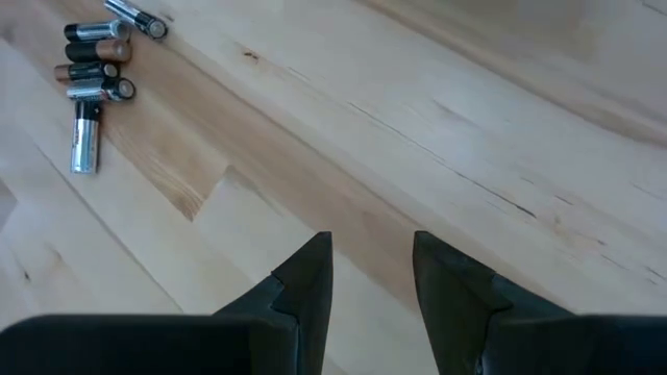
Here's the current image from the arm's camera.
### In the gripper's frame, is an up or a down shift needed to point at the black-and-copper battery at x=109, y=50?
up

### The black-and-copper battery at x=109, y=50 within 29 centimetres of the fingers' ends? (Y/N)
Y

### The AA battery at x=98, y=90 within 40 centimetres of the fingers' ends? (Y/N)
Y

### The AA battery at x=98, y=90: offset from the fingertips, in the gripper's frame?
17.0 centimetres to the left, 4.1 centimetres up and 13.5 centimetres forward

